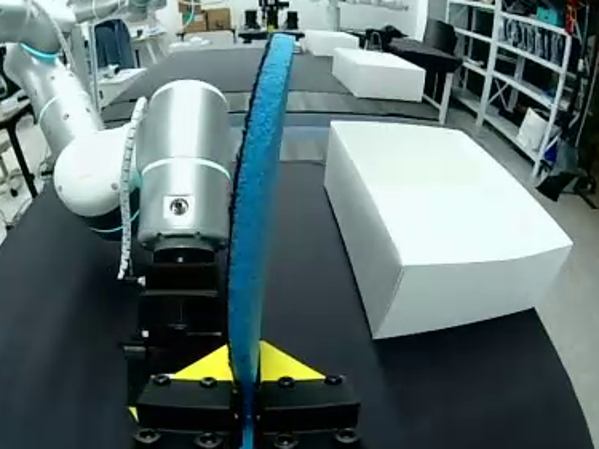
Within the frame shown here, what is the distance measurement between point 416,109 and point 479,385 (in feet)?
3.633

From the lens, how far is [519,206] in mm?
475

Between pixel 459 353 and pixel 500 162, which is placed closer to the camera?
pixel 459 353

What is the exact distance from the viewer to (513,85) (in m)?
2.789

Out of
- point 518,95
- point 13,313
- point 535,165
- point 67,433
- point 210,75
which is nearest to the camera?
point 67,433

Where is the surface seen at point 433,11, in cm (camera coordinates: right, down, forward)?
(196.4, -286.4, 369.2)

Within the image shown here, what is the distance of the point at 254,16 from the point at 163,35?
3.840 ft

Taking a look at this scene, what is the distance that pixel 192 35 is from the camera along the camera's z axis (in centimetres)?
351.6

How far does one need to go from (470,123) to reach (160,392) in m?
4.104

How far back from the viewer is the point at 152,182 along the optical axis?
0.306m

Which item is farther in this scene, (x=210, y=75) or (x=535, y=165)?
(x=535, y=165)

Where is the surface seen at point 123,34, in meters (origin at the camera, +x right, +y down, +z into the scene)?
(-1.745, -1.994, 2.717)

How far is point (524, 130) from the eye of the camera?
106.74 inches

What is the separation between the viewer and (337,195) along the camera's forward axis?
58.8 centimetres

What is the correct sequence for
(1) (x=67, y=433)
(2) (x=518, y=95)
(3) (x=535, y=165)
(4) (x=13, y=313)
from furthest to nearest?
1. (2) (x=518, y=95)
2. (3) (x=535, y=165)
3. (4) (x=13, y=313)
4. (1) (x=67, y=433)

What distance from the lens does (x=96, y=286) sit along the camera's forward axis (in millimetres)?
437

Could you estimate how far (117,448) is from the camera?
0.865ft

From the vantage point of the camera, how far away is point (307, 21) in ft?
12.029

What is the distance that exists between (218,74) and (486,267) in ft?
4.894

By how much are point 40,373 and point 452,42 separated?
4.709m

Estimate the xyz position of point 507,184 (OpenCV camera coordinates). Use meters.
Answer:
(0.371, -0.067, 0.510)

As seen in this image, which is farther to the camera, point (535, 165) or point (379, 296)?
point (535, 165)

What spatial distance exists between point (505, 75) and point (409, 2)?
1.709 meters
